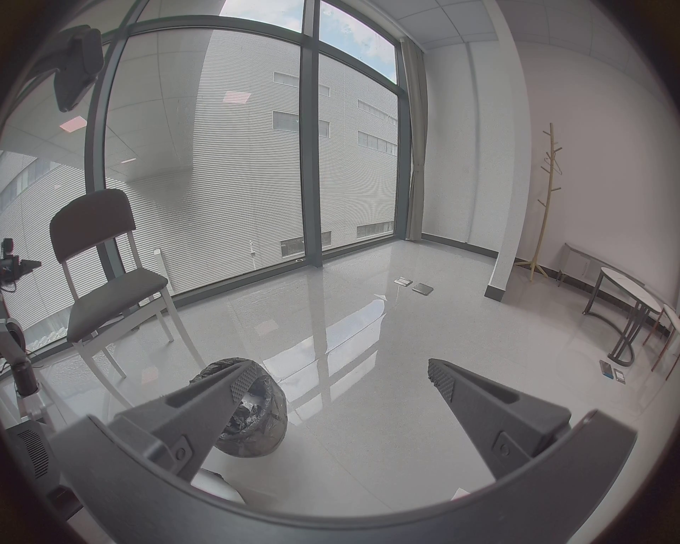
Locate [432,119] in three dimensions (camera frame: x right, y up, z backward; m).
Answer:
(1.231, 2.050, -1.840)

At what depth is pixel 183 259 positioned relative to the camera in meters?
1.010

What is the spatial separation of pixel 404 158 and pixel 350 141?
940 millimetres

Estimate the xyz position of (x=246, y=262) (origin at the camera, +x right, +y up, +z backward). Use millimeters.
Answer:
(-736, 80, -1344)

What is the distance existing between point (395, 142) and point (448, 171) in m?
0.802

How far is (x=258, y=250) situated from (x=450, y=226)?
93.20 inches

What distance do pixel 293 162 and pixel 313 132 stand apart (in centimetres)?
29.1

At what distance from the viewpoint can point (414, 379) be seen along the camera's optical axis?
2.061 ft

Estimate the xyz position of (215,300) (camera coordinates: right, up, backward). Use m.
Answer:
(-0.868, -0.192, -1.112)

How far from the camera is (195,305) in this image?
103.2 cm

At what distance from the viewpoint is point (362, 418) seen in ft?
1.642

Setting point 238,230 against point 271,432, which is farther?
point 238,230

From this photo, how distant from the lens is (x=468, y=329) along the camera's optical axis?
0.856 metres

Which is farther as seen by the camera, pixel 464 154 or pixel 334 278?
pixel 464 154

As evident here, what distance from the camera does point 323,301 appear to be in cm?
114.2

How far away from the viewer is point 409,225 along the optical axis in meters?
2.420

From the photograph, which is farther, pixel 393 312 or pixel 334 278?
pixel 334 278

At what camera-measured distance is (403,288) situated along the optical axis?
1292 millimetres

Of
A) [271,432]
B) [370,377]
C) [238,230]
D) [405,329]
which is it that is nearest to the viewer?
[271,432]

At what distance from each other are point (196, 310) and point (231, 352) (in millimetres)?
521

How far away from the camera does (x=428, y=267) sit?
1633 millimetres

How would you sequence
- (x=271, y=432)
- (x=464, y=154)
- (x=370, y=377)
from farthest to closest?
1. (x=464, y=154)
2. (x=370, y=377)
3. (x=271, y=432)

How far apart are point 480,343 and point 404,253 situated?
138.2cm
